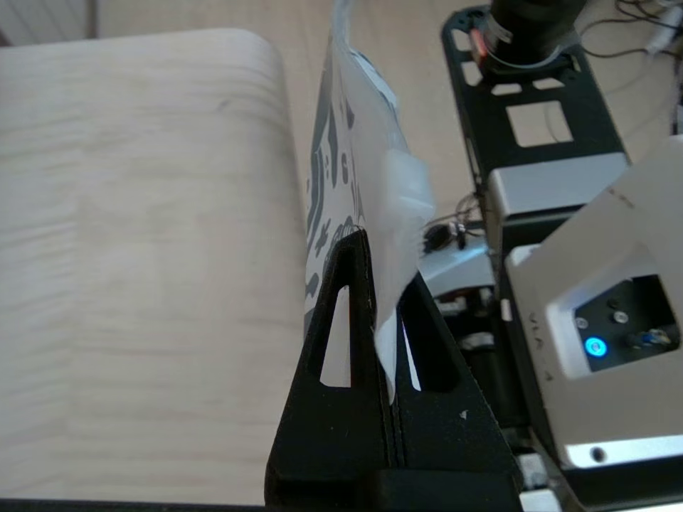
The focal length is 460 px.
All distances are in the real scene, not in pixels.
- distance the spot at pixel 663,126 to the spot at pixel 168,274: 144.4 centimetres.
- the spot at pixel 166,468 depth estimate: 22.4 centimetres.
- the spot at pixel 206,332 distance from the spot at pixel 42,483: 10.6 centimetres.
- depth to the spot at pixel 168,274: 26.0 centimetres.
